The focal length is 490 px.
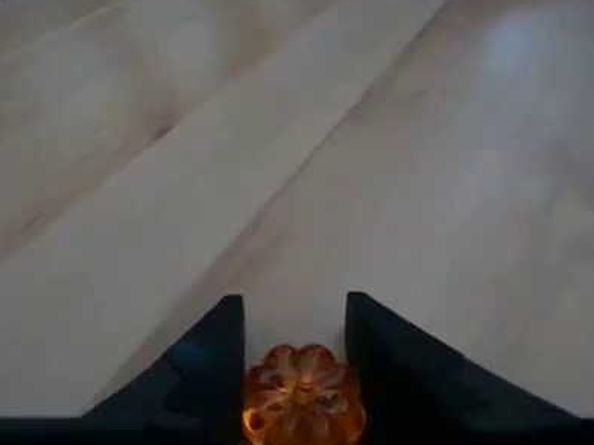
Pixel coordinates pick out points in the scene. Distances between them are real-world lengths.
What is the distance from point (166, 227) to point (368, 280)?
0.165 ft

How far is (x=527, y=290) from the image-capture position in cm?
11.2

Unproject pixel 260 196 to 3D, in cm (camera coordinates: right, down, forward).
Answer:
(-1.0, -0.7, 12.6)

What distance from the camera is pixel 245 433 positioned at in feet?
0.278

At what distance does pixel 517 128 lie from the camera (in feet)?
0.516

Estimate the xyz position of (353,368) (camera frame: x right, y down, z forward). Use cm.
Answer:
(1.0, 2.7, 9.4)

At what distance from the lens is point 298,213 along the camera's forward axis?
125 mm

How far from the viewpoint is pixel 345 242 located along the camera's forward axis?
4.61 inches

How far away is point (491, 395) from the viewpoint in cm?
6.6

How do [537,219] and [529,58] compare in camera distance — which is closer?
[537,219]

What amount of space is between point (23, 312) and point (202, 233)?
4.4 centimetres

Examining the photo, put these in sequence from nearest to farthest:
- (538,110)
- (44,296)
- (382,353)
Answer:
1. (382,353)
2. (44,296)
3. (538,110)

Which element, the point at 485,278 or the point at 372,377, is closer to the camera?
the point at 372,377

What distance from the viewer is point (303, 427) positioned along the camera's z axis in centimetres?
8.3

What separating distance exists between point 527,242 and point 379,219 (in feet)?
0.114

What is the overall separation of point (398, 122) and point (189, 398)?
0.385 ft

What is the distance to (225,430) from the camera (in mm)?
75
